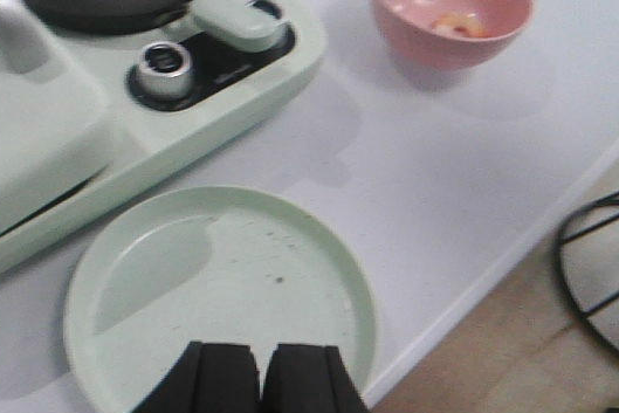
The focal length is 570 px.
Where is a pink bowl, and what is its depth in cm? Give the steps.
Position in the image: (405, 20)
Opposite edges: (384, 35), (516, 35)
Size in the image = 516 − 384 = 132 px
Actual size ≈ 9.8 cm
Distance = focal length × actual size / size in the image = 570 × 9.8 / 132 = 42.3 cm
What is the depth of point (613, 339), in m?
1.216
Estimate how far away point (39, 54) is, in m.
0.302
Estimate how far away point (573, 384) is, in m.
1.168
